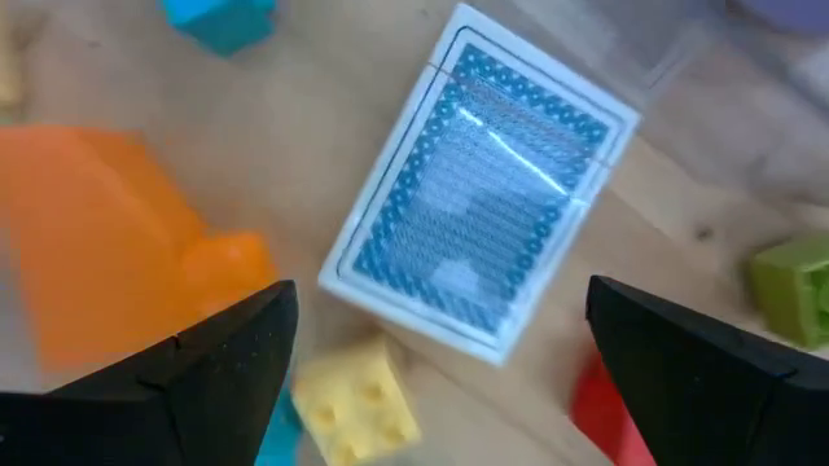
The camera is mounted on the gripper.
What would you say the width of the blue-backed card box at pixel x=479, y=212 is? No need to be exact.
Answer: 7 centimetres.
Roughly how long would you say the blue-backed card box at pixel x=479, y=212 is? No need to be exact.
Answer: 10 centimetres.
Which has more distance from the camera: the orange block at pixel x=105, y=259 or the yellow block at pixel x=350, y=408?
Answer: The yellow block.
